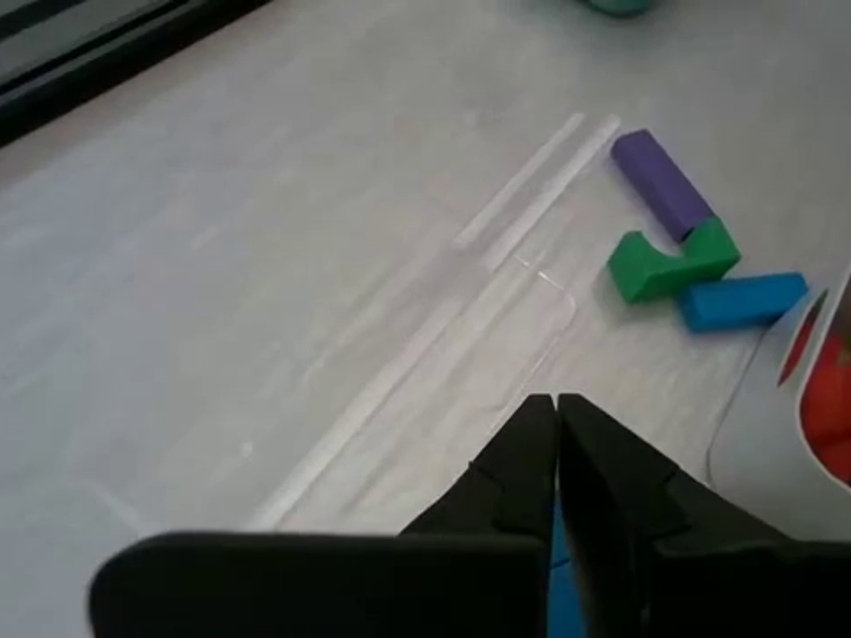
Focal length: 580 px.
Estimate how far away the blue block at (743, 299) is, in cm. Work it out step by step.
Actual span ≈ 2.9 cm
Opposite edges: (741, 277), (746, 326)
Span in the image = √((746 - 741)² + (326 - 277)²) = 49 px
Depth = focal length × actual span / span in the image = 580 × 2.9 / 49 = 34.3 cm
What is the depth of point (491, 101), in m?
0.385
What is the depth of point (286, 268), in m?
0.300
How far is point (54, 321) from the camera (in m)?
0.266
